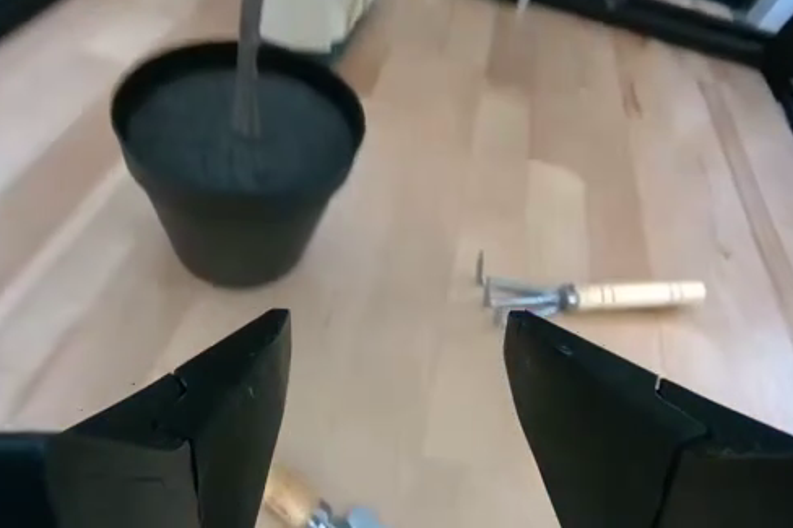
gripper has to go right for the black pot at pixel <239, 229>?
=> no
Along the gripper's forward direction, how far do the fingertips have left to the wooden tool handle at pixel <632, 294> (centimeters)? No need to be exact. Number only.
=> 22
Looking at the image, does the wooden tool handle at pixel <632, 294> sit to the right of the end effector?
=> yes
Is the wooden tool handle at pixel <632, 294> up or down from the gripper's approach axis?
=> down
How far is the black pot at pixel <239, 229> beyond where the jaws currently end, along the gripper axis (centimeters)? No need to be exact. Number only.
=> 14
